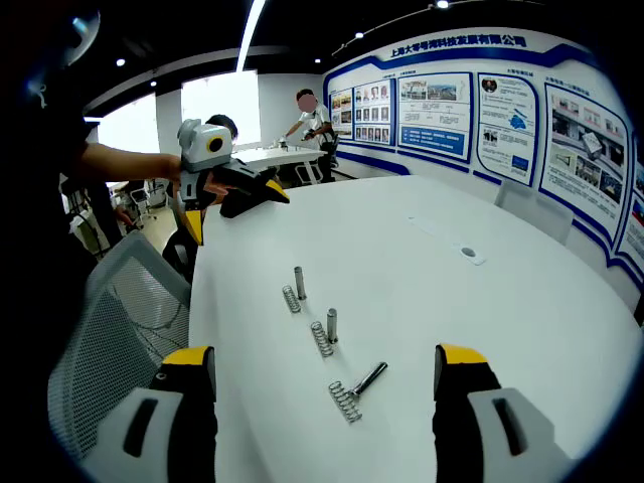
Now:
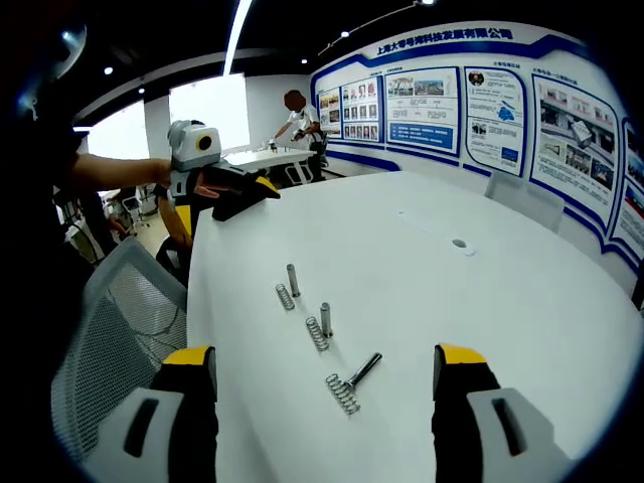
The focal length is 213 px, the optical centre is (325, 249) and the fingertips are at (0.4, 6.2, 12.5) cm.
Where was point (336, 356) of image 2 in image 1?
[340, 363]
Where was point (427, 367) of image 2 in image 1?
[428, 369]
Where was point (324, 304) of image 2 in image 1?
[331, 310]
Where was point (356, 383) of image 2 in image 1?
[360, 393]
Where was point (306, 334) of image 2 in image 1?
[311, 338]
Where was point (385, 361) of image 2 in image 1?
[390, 369]
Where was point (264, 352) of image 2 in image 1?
[267, 354]
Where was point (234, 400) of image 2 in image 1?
[234, 401]
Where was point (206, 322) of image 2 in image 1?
[210, 321]
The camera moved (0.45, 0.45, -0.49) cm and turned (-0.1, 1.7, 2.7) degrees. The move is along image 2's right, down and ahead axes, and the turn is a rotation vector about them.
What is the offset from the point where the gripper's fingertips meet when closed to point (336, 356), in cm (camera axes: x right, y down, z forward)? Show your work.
In image 1: (340, 363)
Lens distortion: small
Without the rotation = (340, 363) rotated by (0.1, -1.7, -2.7) degrees = (339, 362)
Shift in y = 362 - 356 = 6 px, too small to triangulate
Estimated depth ≈ 24.2 cm
Right of the camera ≈ 1.4 cm
Down from the camera ≈ 13.4 cm
From the fingertips = (right, down, depth) - fingertips = (1.4, 13.4, 24.2) - (0.4, 6.2, 12.5) = (1.0, 7.2, 11.7) cm
Between the fingers? no
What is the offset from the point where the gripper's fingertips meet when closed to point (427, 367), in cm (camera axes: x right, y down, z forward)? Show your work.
In image 1: (428, 369)
Lens distortion: too large to triangulate
Estimated depth ≈ 21.2 cm
Right of the camera ≈ 12.6 cm
Down from the camera ≈ 14.7 cm
From the fingertips = (right, down, depth) - fingertips = (12.6, 14.7, 21.2) - (0.4, 6.2, 12.5) = (12.2, 8.5, 8.7) cm
Between the fingers? no
